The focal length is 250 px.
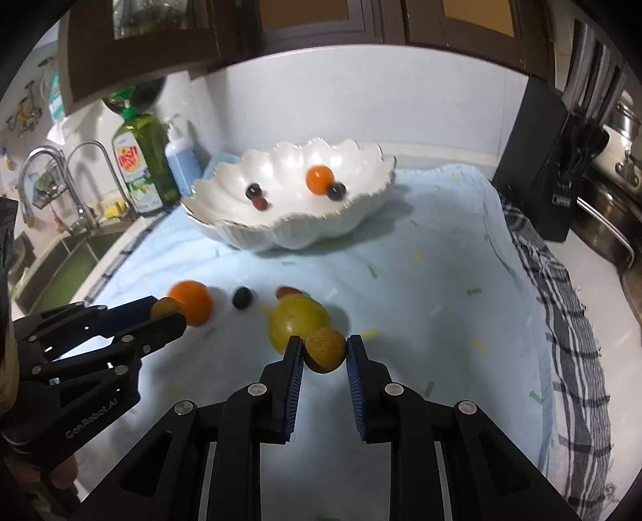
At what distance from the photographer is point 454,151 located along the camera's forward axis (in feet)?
1.23

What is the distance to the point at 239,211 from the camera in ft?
1.14

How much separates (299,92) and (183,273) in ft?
1.15

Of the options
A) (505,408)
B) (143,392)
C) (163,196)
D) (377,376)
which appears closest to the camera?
(377,376)

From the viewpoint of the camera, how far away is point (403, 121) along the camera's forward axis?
0.36 metres

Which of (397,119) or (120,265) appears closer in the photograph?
(120,265)

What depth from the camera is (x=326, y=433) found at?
0.14 m

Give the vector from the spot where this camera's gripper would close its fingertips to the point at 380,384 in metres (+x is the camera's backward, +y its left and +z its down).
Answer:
(0.050, -0.019, 0.002)

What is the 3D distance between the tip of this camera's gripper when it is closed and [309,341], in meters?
0.02

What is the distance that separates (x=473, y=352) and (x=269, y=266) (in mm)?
216

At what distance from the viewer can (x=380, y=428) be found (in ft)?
0.21

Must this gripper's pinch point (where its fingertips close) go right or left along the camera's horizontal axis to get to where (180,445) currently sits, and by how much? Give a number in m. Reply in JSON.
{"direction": "left", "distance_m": 0.040}

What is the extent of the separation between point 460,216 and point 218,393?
0.35m

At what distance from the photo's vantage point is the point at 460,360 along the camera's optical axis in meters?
0.16

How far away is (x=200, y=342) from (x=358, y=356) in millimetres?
167

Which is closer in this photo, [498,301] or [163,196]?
[498,301]

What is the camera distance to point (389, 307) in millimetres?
207

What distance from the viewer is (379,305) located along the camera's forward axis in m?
0.21

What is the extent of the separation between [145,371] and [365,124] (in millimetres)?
477

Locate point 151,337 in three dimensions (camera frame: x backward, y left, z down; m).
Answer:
(-0.116, 0.102, 0.036)

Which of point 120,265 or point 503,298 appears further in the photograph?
point 120,265

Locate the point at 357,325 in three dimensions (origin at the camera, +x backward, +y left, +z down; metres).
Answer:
(-0.200, -0.027, 0.041)

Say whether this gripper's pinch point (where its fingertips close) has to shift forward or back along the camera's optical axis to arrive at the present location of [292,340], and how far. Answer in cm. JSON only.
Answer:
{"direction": "back", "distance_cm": 1.8}

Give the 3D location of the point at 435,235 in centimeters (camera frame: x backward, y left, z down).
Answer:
(-27.6, -13.4, -4.9)

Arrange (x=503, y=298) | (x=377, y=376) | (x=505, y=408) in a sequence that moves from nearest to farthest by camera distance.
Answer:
(x=377, y=376) < (x=505, y=408) < (x=503, y=298)

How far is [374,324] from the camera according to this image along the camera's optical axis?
0.20m

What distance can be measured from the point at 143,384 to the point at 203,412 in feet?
0.56
